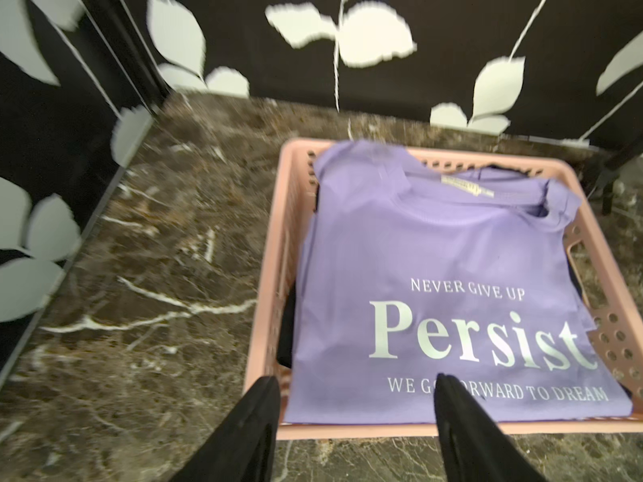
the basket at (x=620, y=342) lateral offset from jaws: right: 24.3 cm
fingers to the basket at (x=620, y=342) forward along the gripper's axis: 11.8 cm
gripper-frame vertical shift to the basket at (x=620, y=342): down: 10.7 cm
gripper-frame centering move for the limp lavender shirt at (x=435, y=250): right: 7.8 cm, down: 4.6 cm
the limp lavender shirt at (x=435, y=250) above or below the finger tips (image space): above
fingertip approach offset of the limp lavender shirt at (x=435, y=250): 17.1 cm
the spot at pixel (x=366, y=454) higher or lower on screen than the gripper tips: lower
